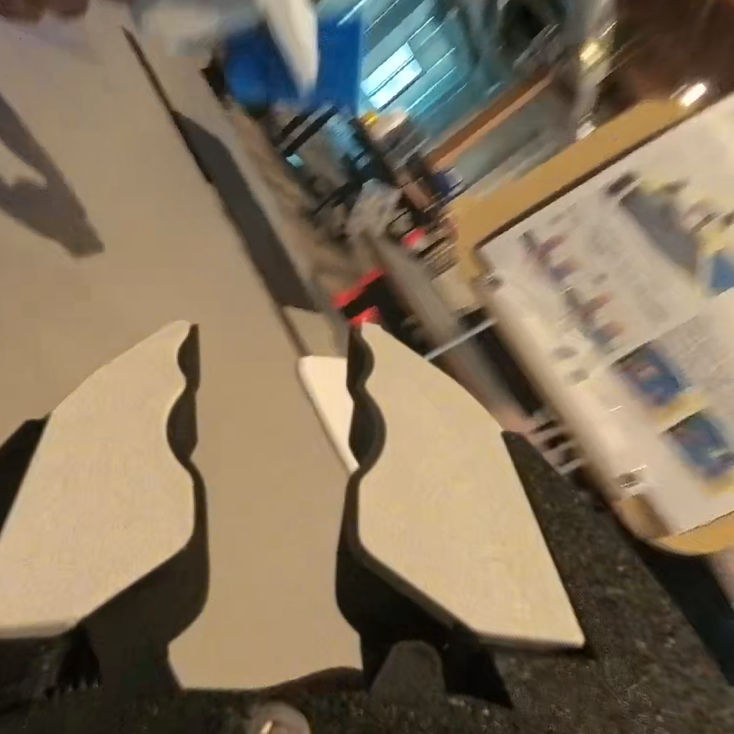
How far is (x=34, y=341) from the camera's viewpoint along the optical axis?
0.212 m

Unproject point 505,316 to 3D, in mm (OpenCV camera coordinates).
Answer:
(113, -45, 497)

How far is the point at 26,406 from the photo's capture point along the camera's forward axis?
19.2cm

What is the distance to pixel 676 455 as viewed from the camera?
0.474 meters

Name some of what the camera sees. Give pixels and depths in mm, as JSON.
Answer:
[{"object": "blue block", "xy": [261, 65], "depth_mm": 215}]

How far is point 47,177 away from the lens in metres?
0.283

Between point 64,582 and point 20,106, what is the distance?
35.2cm

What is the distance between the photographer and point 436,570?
70 millimetres

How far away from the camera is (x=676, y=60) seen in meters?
5.234

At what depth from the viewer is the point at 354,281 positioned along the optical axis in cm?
459.3

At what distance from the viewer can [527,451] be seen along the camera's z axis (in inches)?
3.63

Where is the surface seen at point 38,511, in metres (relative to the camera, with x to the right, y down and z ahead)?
(-0.046, 0.020, 0.067)
